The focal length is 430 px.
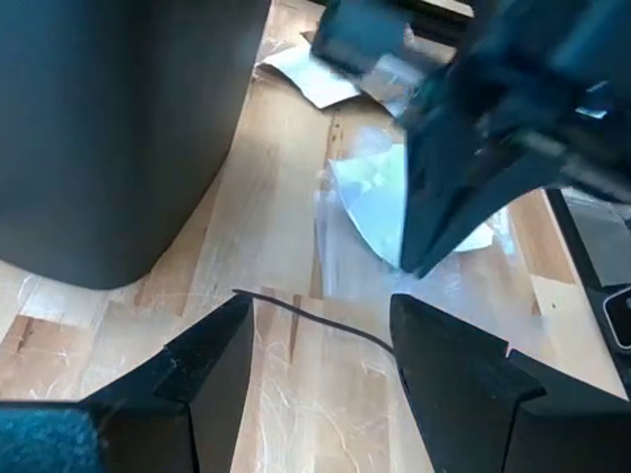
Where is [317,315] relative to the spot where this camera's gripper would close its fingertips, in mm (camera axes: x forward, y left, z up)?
(170, 0, -32)

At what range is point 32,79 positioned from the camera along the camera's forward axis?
0.134 m

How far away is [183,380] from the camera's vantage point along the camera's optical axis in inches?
2.44

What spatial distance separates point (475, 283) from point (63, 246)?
290 mm

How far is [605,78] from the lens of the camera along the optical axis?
15.5 centimetres

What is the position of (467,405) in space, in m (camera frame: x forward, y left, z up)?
(0.071, -0.025, -0.028)

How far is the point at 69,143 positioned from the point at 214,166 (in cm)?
15.1

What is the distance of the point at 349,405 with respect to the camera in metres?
0.250

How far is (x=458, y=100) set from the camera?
7.14 inches

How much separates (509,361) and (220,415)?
0.049m

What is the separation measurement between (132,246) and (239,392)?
0.158 metres

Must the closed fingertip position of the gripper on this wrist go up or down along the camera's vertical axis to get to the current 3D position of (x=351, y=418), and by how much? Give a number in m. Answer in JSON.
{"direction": "down", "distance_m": 0.085}

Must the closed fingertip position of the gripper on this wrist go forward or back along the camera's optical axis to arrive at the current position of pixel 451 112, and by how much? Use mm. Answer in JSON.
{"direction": "forward", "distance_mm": 74}

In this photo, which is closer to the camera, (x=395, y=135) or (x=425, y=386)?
(x=425, y=386)

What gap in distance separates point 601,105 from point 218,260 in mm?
215

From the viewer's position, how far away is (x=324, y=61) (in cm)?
21.3

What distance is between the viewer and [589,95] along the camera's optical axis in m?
0.166

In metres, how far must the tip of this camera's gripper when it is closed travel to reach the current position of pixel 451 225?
0.113

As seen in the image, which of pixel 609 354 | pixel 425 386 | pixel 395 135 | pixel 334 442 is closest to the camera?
pixel 425 386

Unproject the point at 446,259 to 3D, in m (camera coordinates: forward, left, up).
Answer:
(0.351, -0.104, -0.019)

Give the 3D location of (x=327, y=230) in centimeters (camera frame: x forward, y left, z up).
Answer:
(32.9, -0.9, 0.5)

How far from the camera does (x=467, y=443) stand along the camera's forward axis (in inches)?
2.80

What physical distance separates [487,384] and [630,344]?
0.337 meters

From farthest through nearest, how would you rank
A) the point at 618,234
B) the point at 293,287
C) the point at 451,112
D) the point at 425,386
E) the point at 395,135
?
the point at 618,234 → the point at 395,135 → the point at 293,287 → the point at 451,112 → the point at 425,386

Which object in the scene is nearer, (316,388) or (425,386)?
(425,386)

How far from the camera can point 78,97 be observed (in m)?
0.139

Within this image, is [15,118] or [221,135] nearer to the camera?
[15,118]
